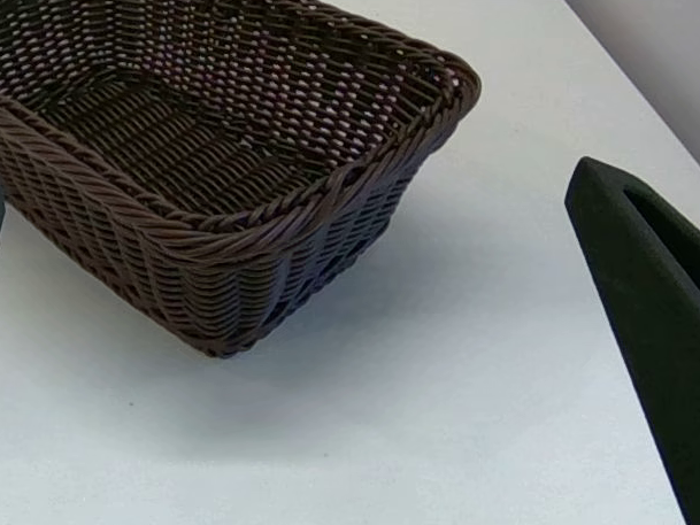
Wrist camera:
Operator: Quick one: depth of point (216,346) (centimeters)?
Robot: roughly 39.0 cm
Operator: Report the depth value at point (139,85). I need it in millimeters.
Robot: roughly 558 mm
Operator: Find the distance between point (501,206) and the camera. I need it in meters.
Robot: roughly 0.534 m
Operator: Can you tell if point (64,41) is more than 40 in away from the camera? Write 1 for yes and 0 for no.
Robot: 0
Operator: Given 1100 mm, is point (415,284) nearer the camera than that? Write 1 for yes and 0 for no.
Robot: 1
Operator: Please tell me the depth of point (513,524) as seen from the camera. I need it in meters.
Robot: roughly 0.363 m
